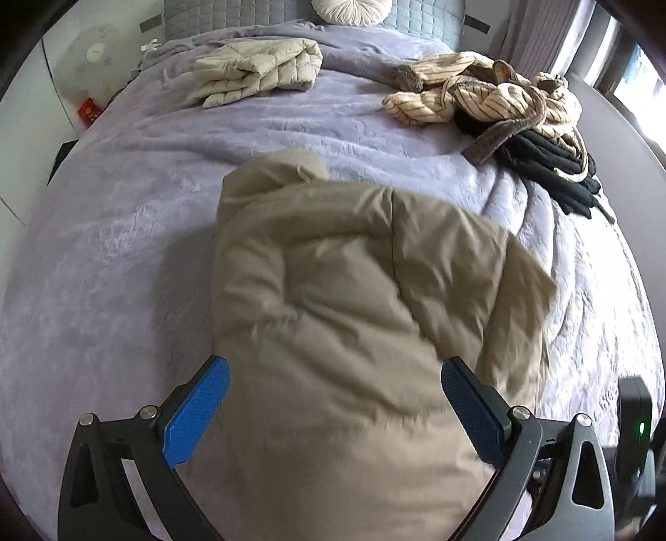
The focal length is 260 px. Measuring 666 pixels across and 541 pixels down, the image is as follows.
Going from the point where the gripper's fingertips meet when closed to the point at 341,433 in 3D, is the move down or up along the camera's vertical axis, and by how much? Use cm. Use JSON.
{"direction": "down", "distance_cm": 4.6}

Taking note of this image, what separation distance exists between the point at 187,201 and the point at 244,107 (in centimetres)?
29.4

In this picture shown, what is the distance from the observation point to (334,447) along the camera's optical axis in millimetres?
119

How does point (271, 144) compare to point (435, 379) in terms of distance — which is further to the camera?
point (271, 144)

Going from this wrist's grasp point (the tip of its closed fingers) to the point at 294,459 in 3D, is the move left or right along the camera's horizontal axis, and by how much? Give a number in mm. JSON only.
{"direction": "left", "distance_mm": 22}

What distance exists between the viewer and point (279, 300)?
0.164 meters

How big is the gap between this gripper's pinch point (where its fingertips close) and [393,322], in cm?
4.4

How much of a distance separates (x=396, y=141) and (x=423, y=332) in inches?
15.28

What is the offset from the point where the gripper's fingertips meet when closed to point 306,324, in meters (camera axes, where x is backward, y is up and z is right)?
(-0.021, 0.011, -0.017)

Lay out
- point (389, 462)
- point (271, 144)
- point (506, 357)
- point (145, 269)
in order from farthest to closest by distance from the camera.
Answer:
point (271, 144), point (145, 269), point (506, 357), point (389, 462)

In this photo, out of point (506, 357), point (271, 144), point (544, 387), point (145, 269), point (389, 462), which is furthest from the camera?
point (271, 144)

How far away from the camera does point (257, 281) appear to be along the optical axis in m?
0.169

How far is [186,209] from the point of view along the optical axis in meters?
0.304

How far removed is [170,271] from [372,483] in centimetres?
29.6

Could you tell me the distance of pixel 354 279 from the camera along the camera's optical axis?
16.0 centimetres

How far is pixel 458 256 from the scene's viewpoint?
0.153 metres

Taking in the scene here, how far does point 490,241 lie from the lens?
0.150 meters

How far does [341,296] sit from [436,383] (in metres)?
0.080

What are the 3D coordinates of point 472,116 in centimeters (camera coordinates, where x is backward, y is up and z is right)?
(-37.2, 33.1, 27.1)

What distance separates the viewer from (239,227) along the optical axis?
0.187 meters

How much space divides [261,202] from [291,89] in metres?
0.516

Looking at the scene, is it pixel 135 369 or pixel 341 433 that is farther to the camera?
pixel 135 369

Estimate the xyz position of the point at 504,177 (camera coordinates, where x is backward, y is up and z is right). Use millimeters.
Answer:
(-379, 204, 323)

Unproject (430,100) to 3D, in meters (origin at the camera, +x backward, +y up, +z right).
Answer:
(-0.430, 0.404, 0.210)

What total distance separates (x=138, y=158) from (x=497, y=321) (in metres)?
0.617

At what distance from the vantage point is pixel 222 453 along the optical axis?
0.611 feet

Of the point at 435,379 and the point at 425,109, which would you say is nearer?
the point at 435,379
